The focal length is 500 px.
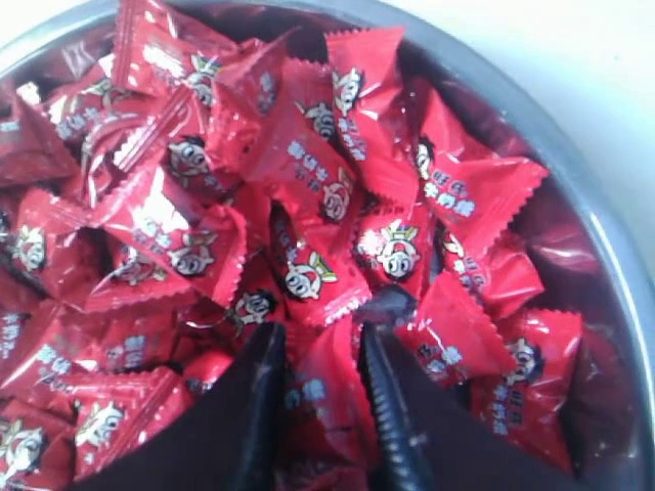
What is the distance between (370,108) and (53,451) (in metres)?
0.124

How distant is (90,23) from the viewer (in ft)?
0.488

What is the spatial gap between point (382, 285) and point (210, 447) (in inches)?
3.28

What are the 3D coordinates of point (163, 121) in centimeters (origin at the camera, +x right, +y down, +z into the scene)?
(-4.4, -2.8, 13.8)

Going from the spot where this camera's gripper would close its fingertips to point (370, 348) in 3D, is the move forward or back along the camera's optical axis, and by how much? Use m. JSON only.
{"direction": "back", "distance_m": 0.019}

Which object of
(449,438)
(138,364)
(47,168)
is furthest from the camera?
(47,168)

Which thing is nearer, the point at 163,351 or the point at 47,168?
the point at 163,351

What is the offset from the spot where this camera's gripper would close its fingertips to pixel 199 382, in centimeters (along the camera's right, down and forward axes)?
(-3.2, 0.9, 1.2)

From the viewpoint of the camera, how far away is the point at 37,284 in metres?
0.149

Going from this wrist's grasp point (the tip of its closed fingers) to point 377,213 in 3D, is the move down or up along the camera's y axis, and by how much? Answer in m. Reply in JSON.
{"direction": "up", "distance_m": 0.035}

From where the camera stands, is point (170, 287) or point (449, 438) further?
point (170, 287)

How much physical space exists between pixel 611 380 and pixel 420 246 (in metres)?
0.055

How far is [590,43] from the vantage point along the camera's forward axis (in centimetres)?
15.9

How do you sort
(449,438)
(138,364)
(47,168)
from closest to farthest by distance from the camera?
1. (449,438)
2. (138,364)
3. (47,168)

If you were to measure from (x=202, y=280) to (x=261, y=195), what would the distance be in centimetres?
2.9

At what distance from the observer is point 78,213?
0.466 feet

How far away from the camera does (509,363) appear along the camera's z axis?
0.417ft

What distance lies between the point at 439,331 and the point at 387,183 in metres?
0.043

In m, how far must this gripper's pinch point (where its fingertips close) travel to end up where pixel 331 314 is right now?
0.025

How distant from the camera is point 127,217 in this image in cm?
13.5

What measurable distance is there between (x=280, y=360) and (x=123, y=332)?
0.147 ft

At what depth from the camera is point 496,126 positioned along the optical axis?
4.99 inches

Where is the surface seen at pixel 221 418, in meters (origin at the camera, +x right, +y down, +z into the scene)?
(-0.016, 0.029, 0.076)

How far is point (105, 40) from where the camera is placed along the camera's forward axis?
0.152 m

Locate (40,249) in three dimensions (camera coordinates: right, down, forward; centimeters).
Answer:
(-8.0, 0.7, 14.3)

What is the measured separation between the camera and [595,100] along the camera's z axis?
0.157 metres
